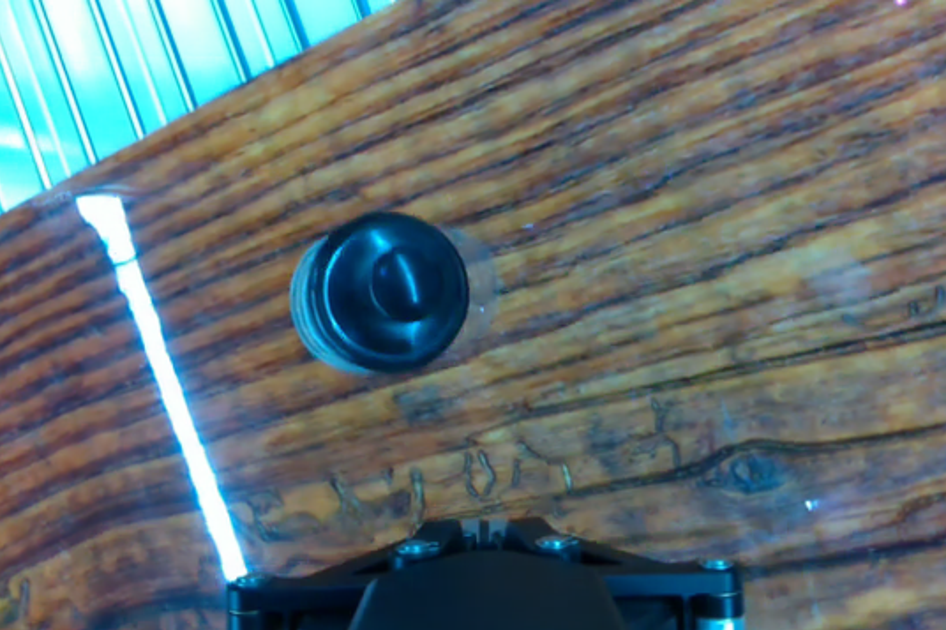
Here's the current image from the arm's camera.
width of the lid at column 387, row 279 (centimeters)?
about 6.3 cm
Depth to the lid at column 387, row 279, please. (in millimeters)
about 281 mm
